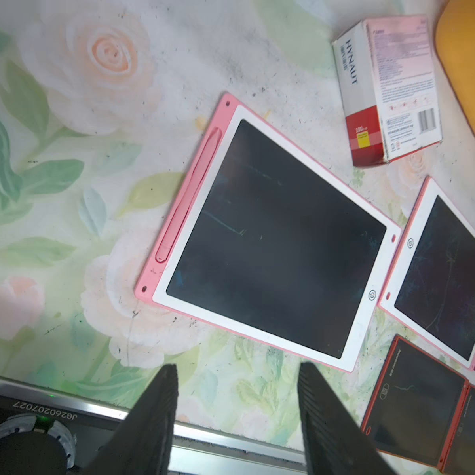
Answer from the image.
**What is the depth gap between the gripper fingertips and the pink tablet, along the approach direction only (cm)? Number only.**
18.2

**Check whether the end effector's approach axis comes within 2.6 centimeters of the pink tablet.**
no

